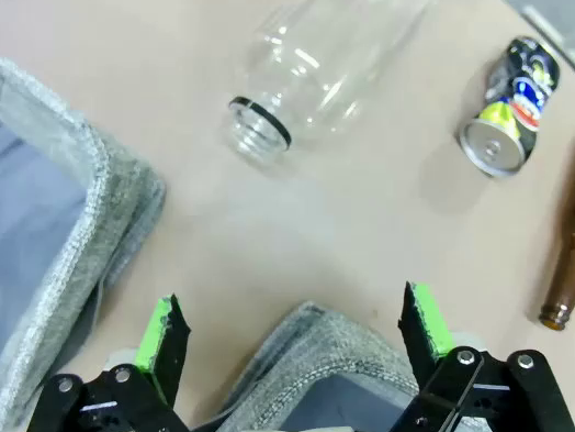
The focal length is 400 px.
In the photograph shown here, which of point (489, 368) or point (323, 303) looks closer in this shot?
point (489, 368)

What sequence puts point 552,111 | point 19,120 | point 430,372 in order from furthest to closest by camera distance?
point 552,111, point 19,120, point 430,372

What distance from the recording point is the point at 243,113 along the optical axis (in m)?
0.246

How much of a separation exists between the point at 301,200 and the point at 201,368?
0.415ft

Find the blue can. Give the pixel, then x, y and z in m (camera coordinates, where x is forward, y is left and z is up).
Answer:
(511, 103), at (0.245, -0.160, 0.078)

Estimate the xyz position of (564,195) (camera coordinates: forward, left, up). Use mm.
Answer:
(292, -243, 17)

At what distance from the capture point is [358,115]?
267 millimetres

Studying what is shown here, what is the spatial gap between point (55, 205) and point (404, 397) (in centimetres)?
26.0

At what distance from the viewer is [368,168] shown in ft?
0.872

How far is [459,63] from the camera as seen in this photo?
0.930ft

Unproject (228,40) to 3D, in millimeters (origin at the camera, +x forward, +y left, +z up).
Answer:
(258, 41, 122)

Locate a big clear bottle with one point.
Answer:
[358, 33]

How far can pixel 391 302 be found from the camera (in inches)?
10.31

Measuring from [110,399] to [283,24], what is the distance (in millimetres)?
259

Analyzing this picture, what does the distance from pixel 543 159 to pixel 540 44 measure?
9.7cm

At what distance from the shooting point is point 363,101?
10.59 inches

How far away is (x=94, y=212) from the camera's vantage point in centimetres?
14.0

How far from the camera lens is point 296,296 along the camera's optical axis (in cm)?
25.3

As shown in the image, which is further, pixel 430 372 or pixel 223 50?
pixel 223 50
